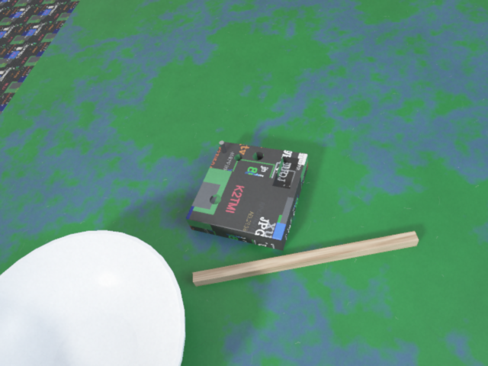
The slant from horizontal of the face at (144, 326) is 8°.
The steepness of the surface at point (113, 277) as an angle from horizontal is 41°.
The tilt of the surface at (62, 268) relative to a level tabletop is 54°.
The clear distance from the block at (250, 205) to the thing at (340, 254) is 1 cm.
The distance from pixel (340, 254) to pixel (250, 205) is 9 cm.
